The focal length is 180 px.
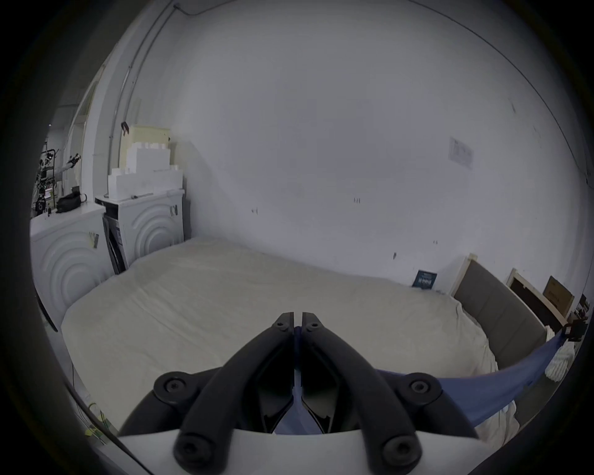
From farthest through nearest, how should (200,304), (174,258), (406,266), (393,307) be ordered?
1. (406,266)
2. (174,258)
3. (393,307)
4. (200,304)

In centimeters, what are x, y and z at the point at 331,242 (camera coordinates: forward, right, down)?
(110.3, 21.8, 2.8)

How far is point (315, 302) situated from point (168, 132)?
1.587m

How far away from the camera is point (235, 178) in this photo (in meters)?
1.131

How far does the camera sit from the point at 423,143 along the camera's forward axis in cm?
78.0

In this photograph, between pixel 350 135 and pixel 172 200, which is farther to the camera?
pixel 172 200

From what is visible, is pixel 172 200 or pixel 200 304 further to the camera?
pixel 172 200

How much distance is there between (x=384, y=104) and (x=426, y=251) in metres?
0.979

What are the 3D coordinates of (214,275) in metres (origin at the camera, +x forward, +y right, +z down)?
(0.803, -0.414, 0.188)

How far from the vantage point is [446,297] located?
2.868ft

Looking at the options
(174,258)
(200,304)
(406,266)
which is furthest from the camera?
(406,266)

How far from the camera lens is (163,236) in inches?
39.86

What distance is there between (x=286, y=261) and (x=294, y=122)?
88.0 cm

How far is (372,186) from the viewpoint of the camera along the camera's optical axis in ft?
3.113

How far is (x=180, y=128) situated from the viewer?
3.631 feet

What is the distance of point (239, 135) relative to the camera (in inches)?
40.59

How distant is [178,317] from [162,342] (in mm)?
128

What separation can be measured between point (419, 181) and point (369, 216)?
1.291 ft

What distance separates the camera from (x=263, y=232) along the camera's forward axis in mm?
1196

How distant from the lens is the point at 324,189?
1.020m

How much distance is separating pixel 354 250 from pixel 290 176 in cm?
61.6

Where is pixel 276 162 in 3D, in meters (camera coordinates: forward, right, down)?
(1.036, -0.132, -0.476)

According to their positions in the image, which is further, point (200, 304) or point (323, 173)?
point (323, 173)
